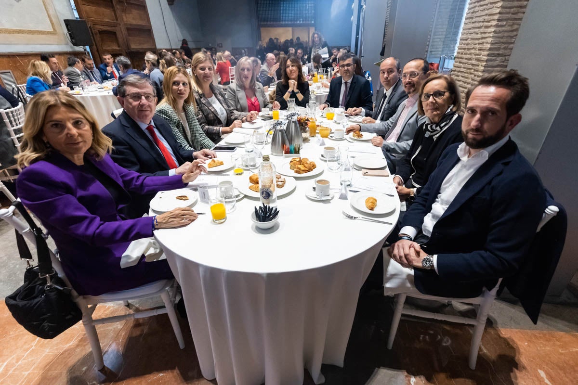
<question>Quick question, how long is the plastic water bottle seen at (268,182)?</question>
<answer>0.21 m</answer>
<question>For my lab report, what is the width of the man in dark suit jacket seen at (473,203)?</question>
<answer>0.44 m</answer>
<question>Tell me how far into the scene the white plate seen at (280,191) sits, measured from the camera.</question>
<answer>1.41 m</answer>
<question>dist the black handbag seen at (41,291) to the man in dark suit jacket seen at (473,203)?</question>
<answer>1.66 m</answer>
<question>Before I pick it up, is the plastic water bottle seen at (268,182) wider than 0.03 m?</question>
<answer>yes</answer>
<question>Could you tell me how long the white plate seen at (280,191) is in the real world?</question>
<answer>0.27 m</answer>
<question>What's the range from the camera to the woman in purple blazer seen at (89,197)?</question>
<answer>1.24 m</answer>
